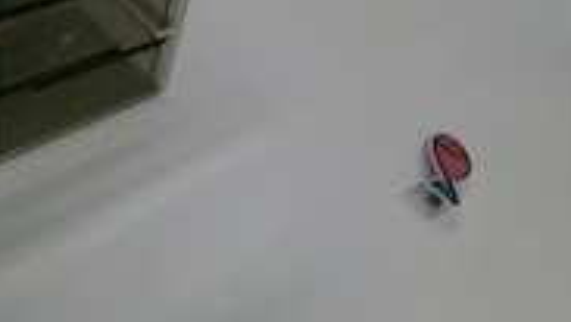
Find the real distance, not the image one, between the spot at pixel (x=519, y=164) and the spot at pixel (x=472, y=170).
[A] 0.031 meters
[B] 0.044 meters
A
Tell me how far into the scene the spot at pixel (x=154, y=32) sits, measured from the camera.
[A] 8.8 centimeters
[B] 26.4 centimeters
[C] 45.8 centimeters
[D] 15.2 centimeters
B
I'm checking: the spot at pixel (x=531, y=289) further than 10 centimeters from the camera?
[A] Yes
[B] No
A
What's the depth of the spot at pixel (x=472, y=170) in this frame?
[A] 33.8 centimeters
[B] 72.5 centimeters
A
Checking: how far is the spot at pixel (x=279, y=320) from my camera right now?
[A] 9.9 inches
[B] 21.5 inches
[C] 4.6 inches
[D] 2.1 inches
A
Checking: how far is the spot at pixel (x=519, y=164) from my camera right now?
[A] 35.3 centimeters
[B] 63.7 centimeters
A
